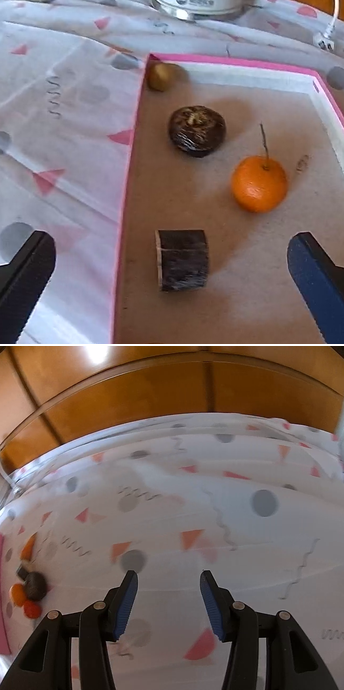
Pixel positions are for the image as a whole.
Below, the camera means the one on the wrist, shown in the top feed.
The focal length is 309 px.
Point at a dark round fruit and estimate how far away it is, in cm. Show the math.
Position in the image: (197, 130)
Opposite edges: (167, 131), (226, 131)
Span in the image = 226 - 167 = 59 px
Actual span ~ 4.7 cm
Distance = focal length * actual span / span in the image = 309 * 4.7 / 59 = 24.6 cm
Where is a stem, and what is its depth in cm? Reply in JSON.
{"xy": [264, 145], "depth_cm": 26.0}
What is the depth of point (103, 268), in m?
0.183
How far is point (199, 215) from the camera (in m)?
0.213
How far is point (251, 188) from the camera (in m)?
0.200
